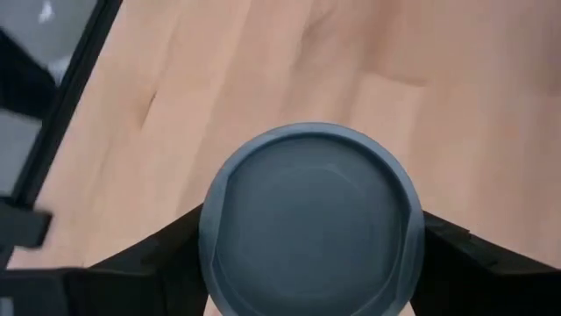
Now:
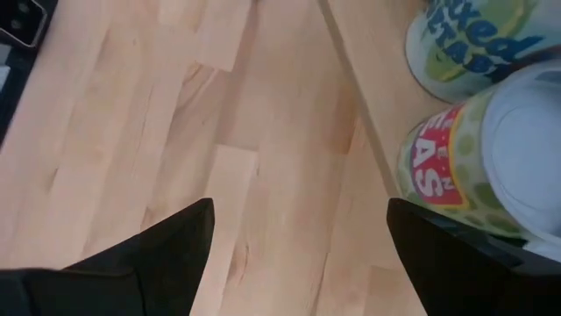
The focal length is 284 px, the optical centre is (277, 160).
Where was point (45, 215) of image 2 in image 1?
[136, 155]
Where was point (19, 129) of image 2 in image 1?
[114, 47]
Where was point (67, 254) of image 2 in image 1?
[161, 209]
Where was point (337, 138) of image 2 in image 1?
[549, 71]
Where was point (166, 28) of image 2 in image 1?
out of view
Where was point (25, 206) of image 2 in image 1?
[115, 142]
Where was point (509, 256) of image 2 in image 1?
on the gripper
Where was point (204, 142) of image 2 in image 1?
[347, 71]
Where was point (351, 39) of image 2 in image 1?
out of view
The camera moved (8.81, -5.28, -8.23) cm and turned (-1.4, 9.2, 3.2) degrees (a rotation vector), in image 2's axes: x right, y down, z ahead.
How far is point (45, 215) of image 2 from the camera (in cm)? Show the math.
Match in image 1: (136, 155)
Lens distortion: small
With the camera's turn undone = (136, 155) rotated by (1.4, -9.2, -3.2) degrees = (73, 157)
Shift in y = 157 − 215 = -58 px
Pixels from centre = 157 − 160 = -3 px
Depth = (focal length × move down − pixels from centre × move ahead) ÷ shift = (284 × (-5.28) − (-3) × (-8.23)) ÷ (-58) = (-1499.52 − 24.69) ÷ (-58) = -1524.21 ÷ (-58) = 26.3 cm
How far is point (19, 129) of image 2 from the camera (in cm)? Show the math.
Match in image 1: (114, 47)
Lens distortion: small
With the camera's turn undone = (114, 47) rotated by (1.4, -9.2, -3.2) degrees = (37, 37)
Shift in y = 37 − 129 = -92 px
Pixels from centre = 37 − 160 = -123 px
Depth = (focal length × move down − pixels from centre × move ahead) ÷ shift = (284 × (-5.28) − (-123) × (-8.23)) ÷ (-92) = (-1499.52 − 1012.29) ÷ (-92) = -2511.81 ÷ (-92) = 27.3 cm
